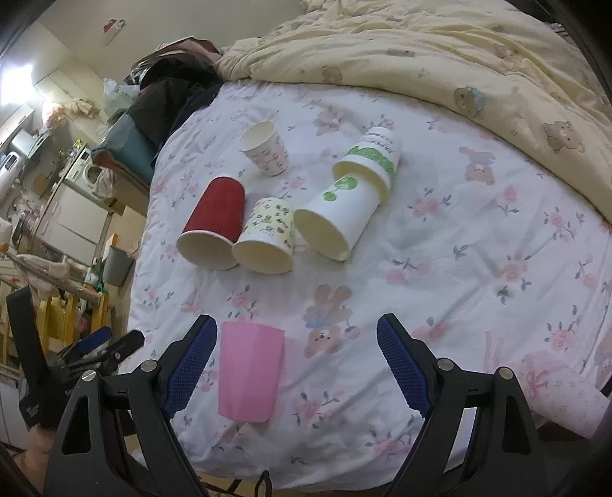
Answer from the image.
what's the real distance the surface at (400, 342) to the surface at (355, 182)
Report lengths in millimeters.
182 mm.
Looking at this photo, would you say the surface at (183, 245) is nearer to the camera than the surface at (300, 90)? (yes/no)
Yes.
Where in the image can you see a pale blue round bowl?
I can't answer that: there isn't a pale blue round bowl in the photo.
